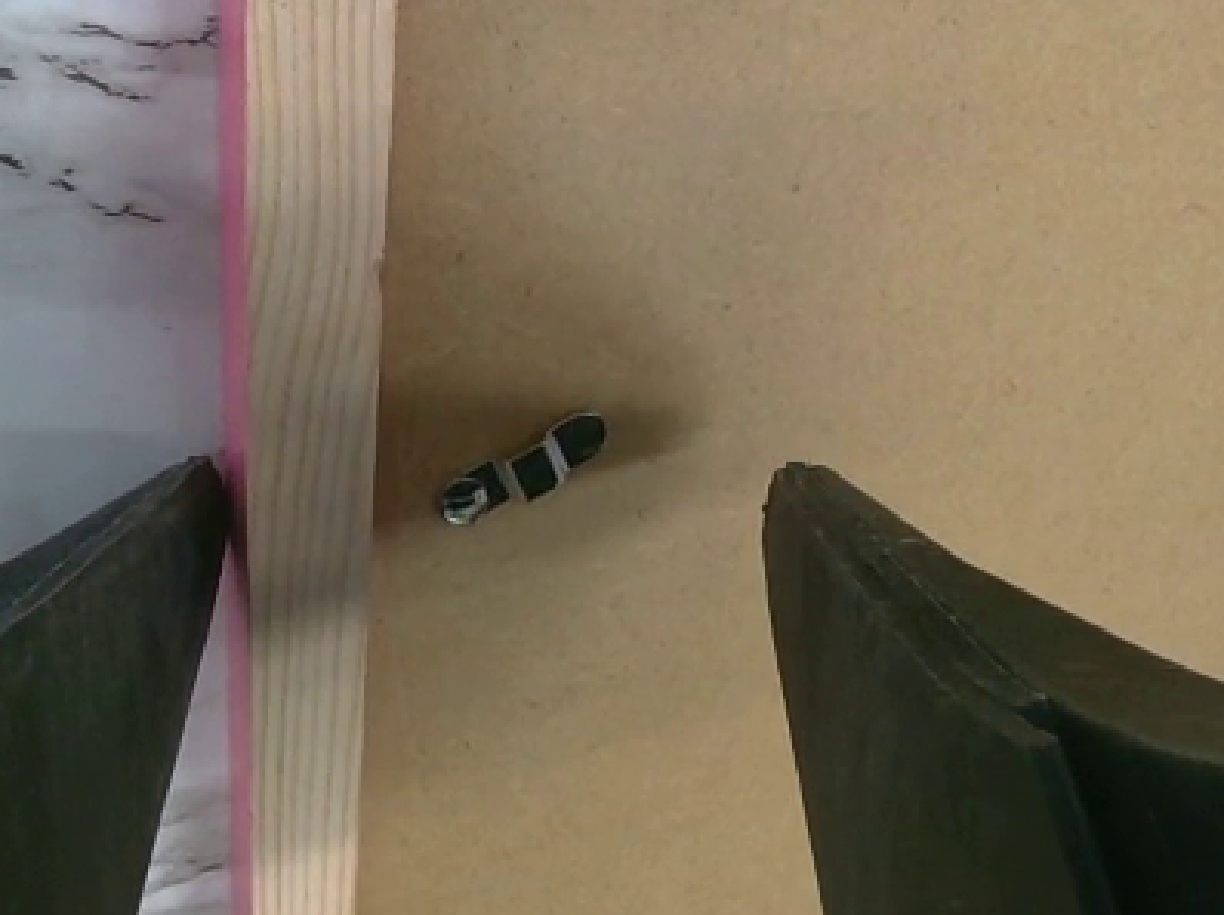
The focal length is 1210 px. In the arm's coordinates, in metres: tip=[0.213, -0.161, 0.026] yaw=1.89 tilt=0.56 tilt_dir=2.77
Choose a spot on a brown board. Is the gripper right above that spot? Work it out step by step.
Brown board: pixel (963, 13)
Going straight down, the gripper lands at: (461, 440)
Offset right in the picture ≈ 0.073 m
Offset up in the picture ≈ 0.051 m
Picture right, in the arm's axes = (cos(yaw), sin(yaw)) = (cos(1.89), sin(1.89)) = (-0.314, 0.949)
Picture up, in the arm's axes = (-sin(yaw), cos(yaw)) = (-0.949, -0.314)
Move = offset right × picture right + offset up × picture up = 0.073 × (-0.314, 0.949) + 0.051 × (-0.949, -0.314) = (-0.071, 0.053) m
New position = tip + move = (0.213, -0.161) + (-0.071, 0.053) = (0.142, -0.108) m
Distance to move = √((-0.071)² + 0.053²) = 0.089 m
Lined up (within 0.02 m)? 0.089 ≥ 0.02, so no
